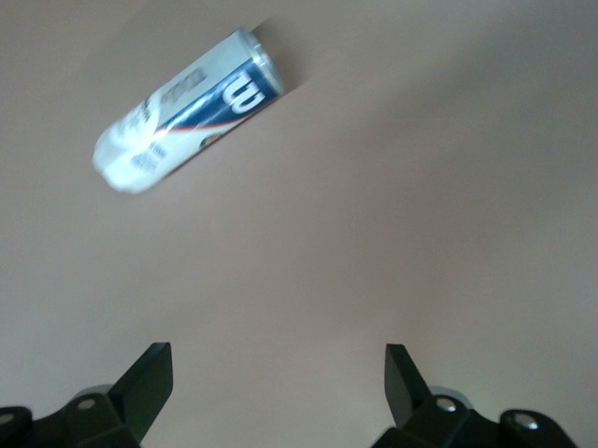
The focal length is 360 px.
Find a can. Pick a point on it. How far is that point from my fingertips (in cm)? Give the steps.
Where the fingertips would meet: at (279, 364), depth: about 16.4 cm
Can: at (187, 107), depth: about 35.0 cm
Forward = object depth - fingertip depth = 35.0 - 16.4 = 18.6 cm
Right of the fingertips: about -10.1 cm
Down from the fingertips: about -17.9 cm
Straight-line distance = sqrt(forward^2 + right^2 + down^2) = sqrt(18.6^2 + (-10.1)^2 + (-17.9)^2) = 27.7 cm
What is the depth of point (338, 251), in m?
0.480
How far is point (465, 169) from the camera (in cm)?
43.4
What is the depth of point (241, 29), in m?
0.341
